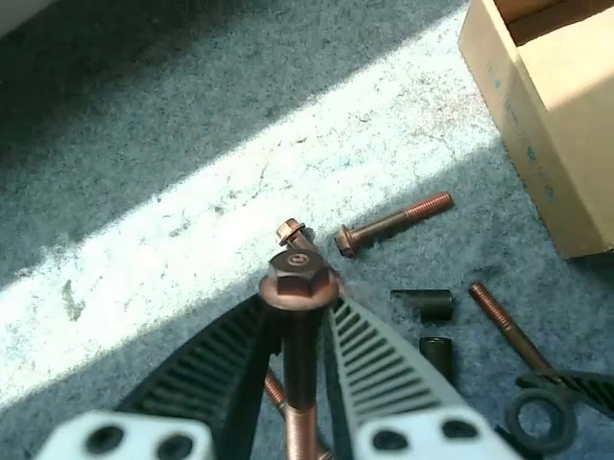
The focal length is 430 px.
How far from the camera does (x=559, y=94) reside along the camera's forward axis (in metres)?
0.265

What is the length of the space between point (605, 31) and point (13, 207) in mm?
413

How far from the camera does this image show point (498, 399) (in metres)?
0.244

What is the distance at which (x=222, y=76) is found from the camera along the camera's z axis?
0.997 ft

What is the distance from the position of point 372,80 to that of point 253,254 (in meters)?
0.139

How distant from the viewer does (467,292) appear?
256 mm

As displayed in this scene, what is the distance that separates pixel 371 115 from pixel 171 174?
0.141 meters

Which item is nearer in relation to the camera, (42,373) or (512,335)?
(512,335)

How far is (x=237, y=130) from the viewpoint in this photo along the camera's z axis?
29.6cm

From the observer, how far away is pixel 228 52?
30.6cm

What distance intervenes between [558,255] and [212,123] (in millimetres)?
234

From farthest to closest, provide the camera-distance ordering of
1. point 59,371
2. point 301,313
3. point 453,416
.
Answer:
1. point 59,371
2. point 301,313
3. point 453,416

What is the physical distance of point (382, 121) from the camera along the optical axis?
28.1cm

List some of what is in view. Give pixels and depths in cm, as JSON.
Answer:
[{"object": "copper bolt", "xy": [298, 331], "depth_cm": 11.5}]

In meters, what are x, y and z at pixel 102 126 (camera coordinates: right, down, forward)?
(-0.147, -0.074, 0.312)

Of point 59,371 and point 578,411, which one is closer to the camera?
point 578,411

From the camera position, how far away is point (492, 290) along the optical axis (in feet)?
0.833

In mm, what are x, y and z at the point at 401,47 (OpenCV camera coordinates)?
(62, -120, 287)
